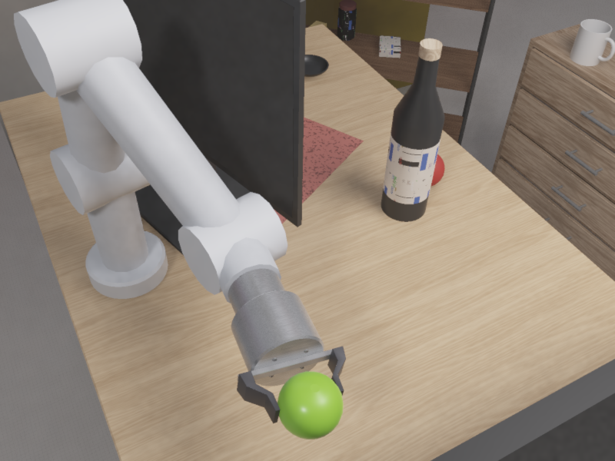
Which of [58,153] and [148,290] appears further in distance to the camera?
[148,290]

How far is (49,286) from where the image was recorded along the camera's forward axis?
2088 mm

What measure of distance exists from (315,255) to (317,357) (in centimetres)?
36.0

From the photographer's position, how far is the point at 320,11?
2.602m

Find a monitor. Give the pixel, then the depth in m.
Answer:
[230,94], 0.804 m

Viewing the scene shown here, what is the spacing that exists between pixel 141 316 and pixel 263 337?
13.56 inches

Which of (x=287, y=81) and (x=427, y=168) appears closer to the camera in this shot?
(x=287, y=81)

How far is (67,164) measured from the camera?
2.505ft

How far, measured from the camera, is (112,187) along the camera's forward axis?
79.2 cm

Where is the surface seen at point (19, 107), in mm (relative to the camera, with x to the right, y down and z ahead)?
(-569, -242, 1255)

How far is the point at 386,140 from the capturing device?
3.953 ft

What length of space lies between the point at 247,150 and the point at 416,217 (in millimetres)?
341

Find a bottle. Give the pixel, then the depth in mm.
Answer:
(414,140), 932 mm

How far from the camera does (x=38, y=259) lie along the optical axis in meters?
2.170

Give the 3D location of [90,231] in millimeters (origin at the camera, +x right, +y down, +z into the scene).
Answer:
(-348, 2, 1019)

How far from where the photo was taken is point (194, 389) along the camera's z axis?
2.698ft

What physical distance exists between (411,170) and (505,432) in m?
0.601

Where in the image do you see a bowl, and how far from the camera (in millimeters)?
(315, 65), 1381 millimeters

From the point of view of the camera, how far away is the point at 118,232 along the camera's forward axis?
85.9 cm
